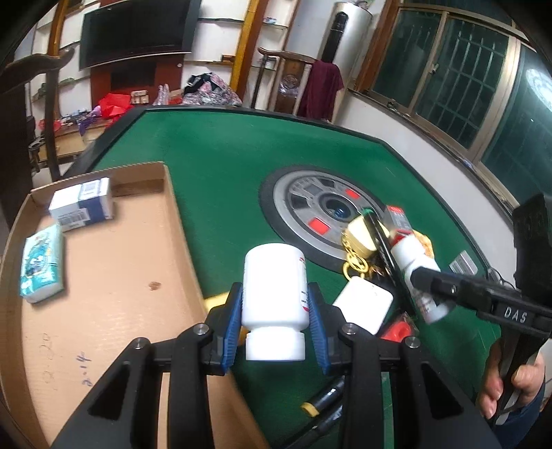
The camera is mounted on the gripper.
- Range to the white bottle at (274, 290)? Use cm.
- ~9.2 centimeters
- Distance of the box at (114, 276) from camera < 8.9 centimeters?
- no
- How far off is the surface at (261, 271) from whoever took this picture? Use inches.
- ~3.9 inches
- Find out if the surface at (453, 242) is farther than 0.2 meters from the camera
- yes
